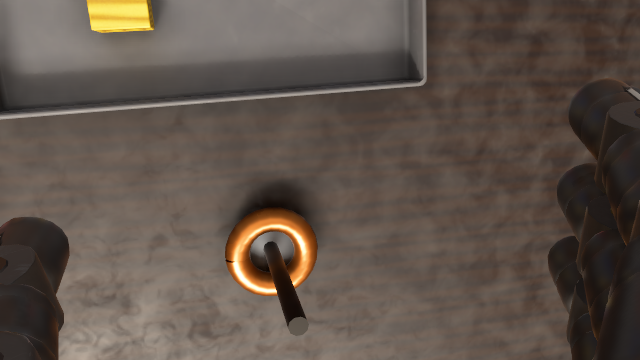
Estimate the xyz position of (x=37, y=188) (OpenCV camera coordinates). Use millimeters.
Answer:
(-338, 10, 595)

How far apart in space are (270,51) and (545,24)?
0.387 meters

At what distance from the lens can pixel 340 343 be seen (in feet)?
2.414

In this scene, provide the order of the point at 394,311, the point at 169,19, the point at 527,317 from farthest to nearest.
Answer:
the point at 527,317 → the point at 394,311 → the point at 169,19

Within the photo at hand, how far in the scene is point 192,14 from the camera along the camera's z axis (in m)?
0.583

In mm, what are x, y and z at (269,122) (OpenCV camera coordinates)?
(-65, -74, 638)

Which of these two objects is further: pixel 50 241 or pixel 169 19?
pixel 169 19

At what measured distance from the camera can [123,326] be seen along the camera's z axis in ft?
2.156

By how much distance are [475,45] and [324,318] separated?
437 millimetres

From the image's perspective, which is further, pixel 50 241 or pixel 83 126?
pixel 83 126

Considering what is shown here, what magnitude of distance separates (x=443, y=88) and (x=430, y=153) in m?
0.091

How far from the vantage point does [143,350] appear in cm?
67.1

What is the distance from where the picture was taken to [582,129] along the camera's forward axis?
11.4 centimetres

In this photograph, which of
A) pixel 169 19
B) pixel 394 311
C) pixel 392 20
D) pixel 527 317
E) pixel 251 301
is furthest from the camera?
pixel 527 317

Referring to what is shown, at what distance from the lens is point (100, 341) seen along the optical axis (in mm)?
655

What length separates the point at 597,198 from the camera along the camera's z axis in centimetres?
11.5

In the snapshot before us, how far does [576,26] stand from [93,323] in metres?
0.774

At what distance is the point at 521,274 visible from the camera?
0.780 meters

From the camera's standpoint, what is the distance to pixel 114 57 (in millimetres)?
576

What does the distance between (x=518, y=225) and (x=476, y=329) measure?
0.583 feet

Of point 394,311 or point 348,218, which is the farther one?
point 394,311

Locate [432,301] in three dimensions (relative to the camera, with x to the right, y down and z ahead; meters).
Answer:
(0.171, 0.184, 0.755)

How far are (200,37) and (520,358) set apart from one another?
2.292ft
